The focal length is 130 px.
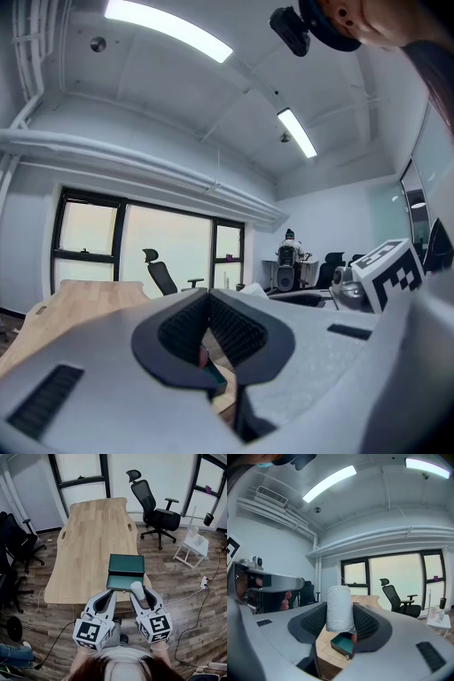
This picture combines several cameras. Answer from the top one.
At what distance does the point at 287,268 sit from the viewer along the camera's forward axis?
2168 millimetres

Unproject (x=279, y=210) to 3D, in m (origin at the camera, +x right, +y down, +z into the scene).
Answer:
(1.205, -0.375, 3.043)

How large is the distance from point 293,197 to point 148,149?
11.394 ft

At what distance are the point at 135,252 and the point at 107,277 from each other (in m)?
0.55

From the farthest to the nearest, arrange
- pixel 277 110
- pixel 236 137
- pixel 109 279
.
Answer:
1. pixel 236 137
2. pixel 277 110
3. pixel 109 279

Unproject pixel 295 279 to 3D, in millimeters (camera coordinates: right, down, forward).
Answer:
(1255, 928, 2249)

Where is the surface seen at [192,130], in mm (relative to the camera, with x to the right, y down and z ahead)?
(-569, -1741, 2040)

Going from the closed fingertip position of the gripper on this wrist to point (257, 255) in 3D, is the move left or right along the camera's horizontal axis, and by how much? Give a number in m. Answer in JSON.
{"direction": "right", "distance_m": 0.757}

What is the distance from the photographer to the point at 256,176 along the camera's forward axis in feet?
10.83

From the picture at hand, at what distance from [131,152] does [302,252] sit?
114.94 inches

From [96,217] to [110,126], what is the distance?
1.28 m

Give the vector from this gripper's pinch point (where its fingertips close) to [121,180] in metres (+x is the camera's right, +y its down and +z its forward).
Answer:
(-1.310, -0.654, 1.225)

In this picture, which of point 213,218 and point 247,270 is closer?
point 213,218

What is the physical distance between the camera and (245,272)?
317.7 centimetres

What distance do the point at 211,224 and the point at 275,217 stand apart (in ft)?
6.01

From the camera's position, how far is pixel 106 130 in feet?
3.50

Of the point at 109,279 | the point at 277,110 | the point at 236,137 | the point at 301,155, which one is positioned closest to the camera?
the point at 109,279

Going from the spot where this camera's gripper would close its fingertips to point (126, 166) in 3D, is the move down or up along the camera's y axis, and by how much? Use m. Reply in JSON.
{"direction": "up", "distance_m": 0.741}

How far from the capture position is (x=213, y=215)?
8.581ft

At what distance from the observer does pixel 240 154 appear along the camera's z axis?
291.9 centimetres

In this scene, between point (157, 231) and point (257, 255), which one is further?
point (257, 255)

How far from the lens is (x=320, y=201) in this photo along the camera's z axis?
2940 millimetres

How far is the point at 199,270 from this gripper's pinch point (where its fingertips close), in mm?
2498

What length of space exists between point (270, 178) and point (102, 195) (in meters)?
3.97

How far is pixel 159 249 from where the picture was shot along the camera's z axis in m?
1.94

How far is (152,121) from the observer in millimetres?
1533
